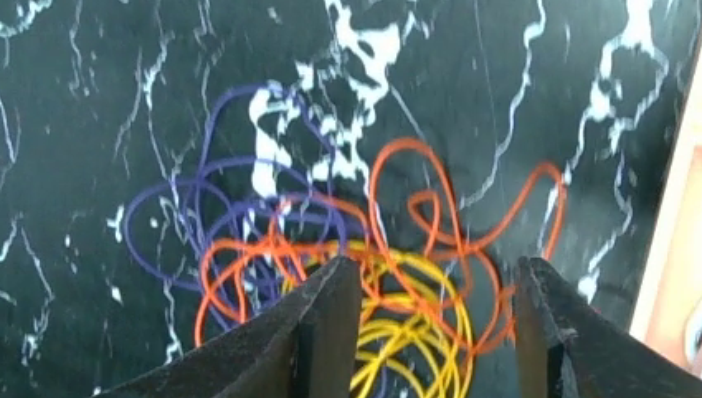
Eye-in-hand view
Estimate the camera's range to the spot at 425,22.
It's roughly 27.3 cm from the lens.
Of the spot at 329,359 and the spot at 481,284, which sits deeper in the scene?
The spot at 481,284, I'd say.
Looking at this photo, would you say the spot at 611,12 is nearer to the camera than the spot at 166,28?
yes
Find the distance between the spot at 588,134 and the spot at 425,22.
Just about 7.6 cm.
